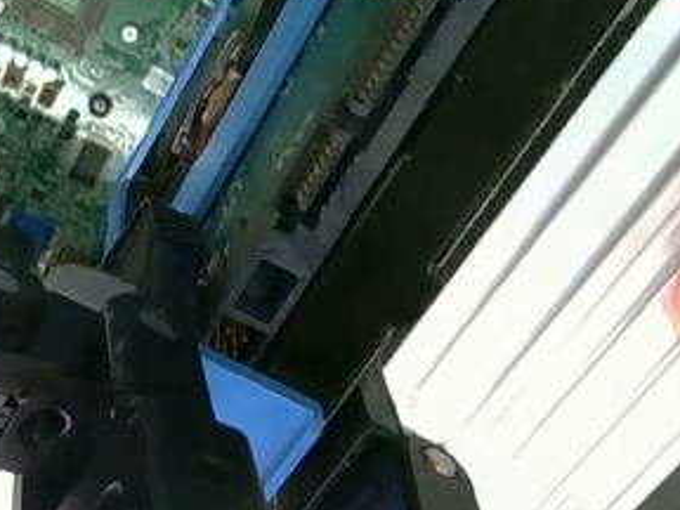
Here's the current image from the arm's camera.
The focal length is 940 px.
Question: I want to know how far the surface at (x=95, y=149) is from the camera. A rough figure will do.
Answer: 45 centimeters

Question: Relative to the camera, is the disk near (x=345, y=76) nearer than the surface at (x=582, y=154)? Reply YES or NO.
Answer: YES

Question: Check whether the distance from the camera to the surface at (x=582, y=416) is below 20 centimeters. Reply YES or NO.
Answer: NO

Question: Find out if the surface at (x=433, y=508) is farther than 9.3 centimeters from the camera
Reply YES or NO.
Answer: YES

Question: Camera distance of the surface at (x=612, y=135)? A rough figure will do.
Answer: 51 centimeters

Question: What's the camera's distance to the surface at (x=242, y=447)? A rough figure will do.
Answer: 10 centimeters

